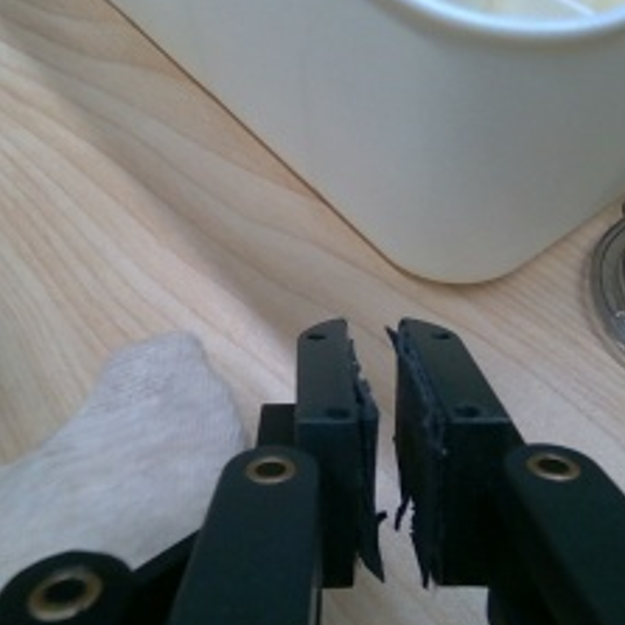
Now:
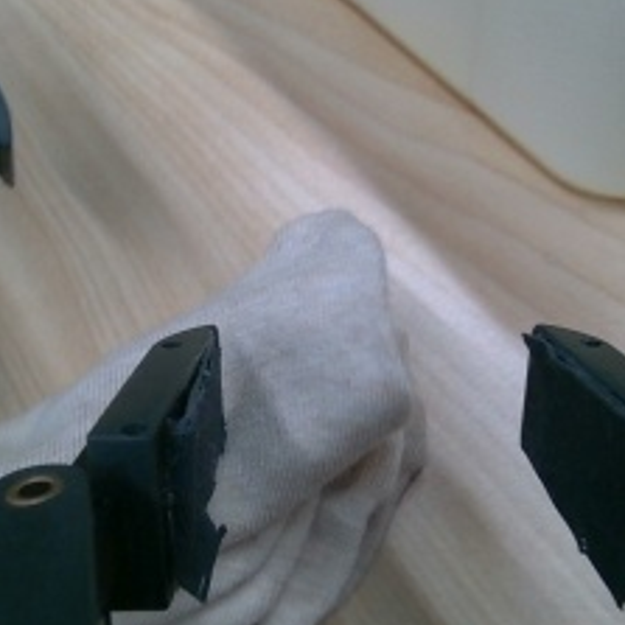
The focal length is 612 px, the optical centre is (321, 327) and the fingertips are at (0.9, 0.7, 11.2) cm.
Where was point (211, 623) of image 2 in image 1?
out of view
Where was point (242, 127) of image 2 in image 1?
[92, 213]
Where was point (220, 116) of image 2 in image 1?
[71, 201]
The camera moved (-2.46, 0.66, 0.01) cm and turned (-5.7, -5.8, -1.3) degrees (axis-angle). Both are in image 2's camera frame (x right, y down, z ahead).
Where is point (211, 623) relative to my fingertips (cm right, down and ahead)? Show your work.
Same point in image 1: out of view, so can't triangulate
Depth ≈ 9.6 cm
Right of the camera = (x - centre x) × depth / focal length = (211 - 321) × 9.6 / 612 = -1.7 cm
Down from the camera = (y - centre y) × depth / focal length = (623 - 327) × 9.6 / 612 = 4.6 cm
From the fingertips = (right, down, depth) - fingertips = (-1.7, 4.6, 9.6) - (0.9, 0.7, 11.2) = (-2.6, 3.9, -1.6) cm
Is that point where the fingertips would close? no
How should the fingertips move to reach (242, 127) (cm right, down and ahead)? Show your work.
Same point in image 1: (92, 213)
Lens distortion: small
With the camera's turn undone = (92, 213) rotated by (5.7, 5.8, 1.3) degrees = (159, 149)
Parallax in x = 159 - 242 = -83 px
Pixels from centre = 159 - 321 = -162 px
Depth = (focal length × move right - pixels from centre × move ahead) / parallax = (612 × (-2.46) - (-162) × 0.01) / (-83) = (-1505.52 - (-1.62)) / (-83) = -1503.9 / (-83) = 18.1 cm
Right of the camera = (x - centre x) × depth / focal length = (242 - 321) × 18.1 / 612 = -2.3 cm
Down from the camera = (y - centre y) × depth / focal length = (127 - 327) × 18.1 / 612 = -5.9 cm
From the fingertips = (right, down, depth) - fingertips = (-2.3, -5.9, 18.1) - (0.9, 0.7, 11.2) = (-3.2, -6.6, 6.9) cm
Is that point where the fingertips would close? no
